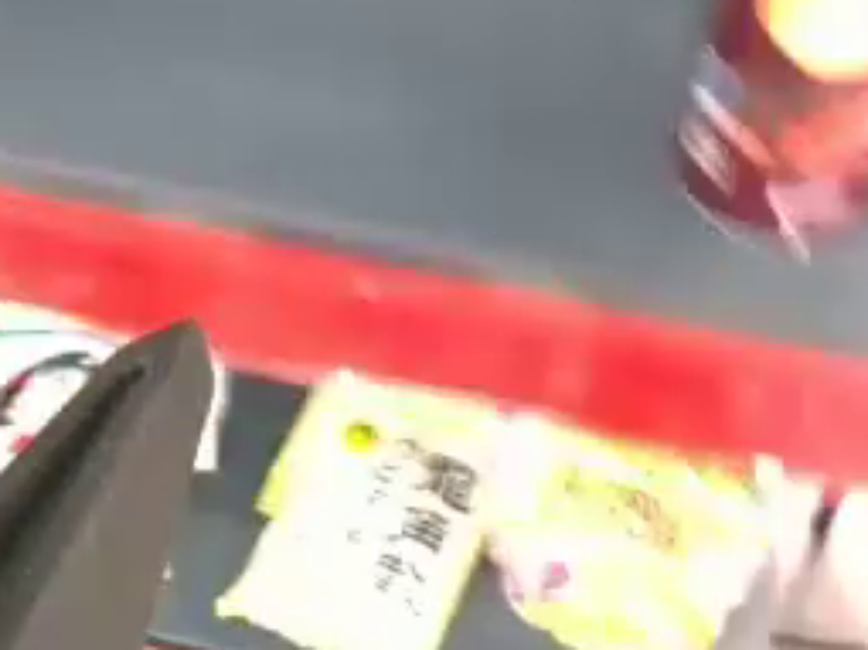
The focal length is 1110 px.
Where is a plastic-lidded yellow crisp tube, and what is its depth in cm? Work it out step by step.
Pixel: (359, 570)
Edge pixels: (268, 475), (475, 563)
Size in the image = sqrt((475 - 268)**2 + (563 - 475)**2) = 225 px
Physical size ~ 14.9 cm
Depth = focal length * physical size / size in the image = 1110 * 14.9 / 225 = 73.5 cm
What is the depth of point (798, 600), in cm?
126.3
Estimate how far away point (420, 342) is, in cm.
31.7
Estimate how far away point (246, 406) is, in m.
0.76
